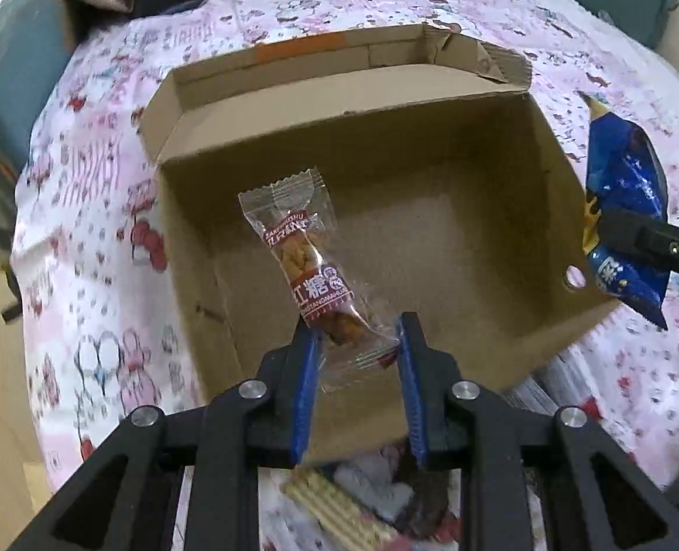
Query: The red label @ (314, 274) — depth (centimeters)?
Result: Somewhere near 11.0cm.
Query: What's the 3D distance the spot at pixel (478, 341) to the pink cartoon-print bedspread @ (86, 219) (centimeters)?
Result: Roughly 40.5cm in a straight line.
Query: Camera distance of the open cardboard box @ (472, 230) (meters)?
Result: That's 0.308m.
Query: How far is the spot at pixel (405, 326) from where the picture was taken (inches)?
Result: I'd estimate 4.4in.
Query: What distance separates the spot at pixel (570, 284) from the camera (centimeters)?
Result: Maybe 26.7cm.
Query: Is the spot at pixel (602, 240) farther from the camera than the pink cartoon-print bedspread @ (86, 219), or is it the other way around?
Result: The pink cartoon-print bedspread @ (86, 219) is more distant.
